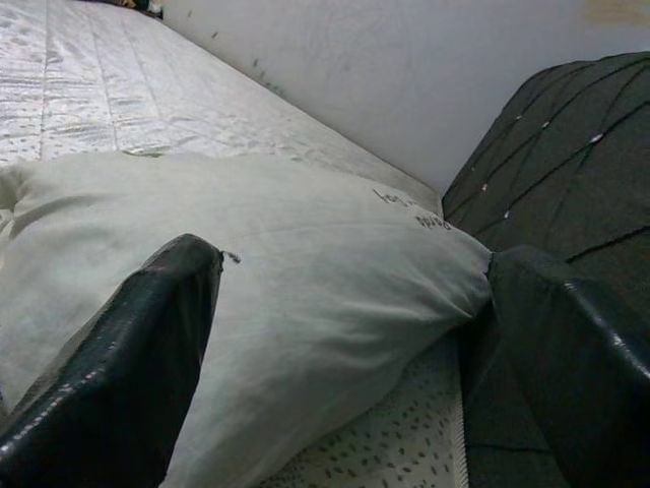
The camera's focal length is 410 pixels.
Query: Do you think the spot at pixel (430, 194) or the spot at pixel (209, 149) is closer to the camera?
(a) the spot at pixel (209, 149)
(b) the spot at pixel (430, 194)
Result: a
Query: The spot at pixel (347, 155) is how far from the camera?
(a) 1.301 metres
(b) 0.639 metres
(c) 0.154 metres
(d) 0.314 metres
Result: a
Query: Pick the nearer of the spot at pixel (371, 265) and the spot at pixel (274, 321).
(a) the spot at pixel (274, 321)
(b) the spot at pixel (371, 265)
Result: a
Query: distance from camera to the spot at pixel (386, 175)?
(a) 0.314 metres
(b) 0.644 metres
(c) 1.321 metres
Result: c
